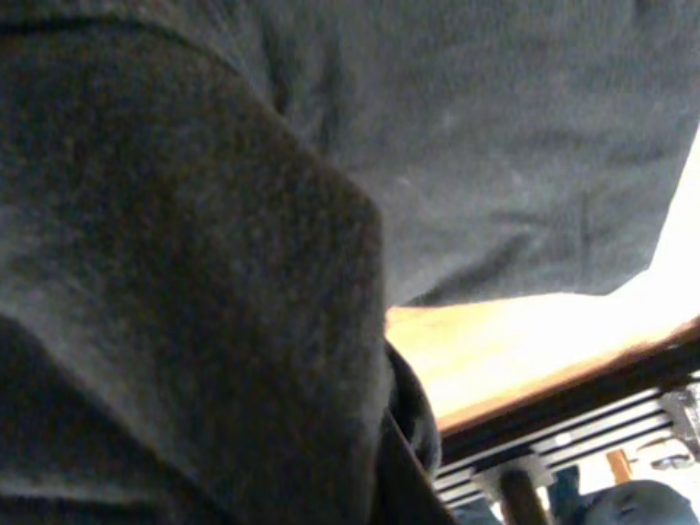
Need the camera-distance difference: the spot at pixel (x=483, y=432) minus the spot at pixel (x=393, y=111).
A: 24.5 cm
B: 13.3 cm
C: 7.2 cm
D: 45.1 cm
B
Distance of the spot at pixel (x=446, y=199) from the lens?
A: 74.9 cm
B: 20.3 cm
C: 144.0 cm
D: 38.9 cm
B
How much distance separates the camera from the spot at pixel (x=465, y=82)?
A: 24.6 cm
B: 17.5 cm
B
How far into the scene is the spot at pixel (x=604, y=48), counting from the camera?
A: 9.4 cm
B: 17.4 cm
B
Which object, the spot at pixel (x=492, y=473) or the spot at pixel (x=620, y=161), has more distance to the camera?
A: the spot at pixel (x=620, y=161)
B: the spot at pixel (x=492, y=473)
B
